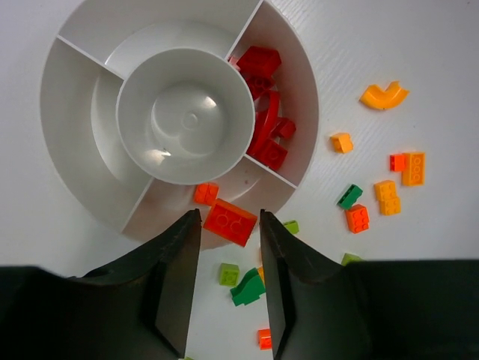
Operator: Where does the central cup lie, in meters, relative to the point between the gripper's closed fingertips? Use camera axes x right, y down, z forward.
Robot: (-0.036, -0.074, 0.071)
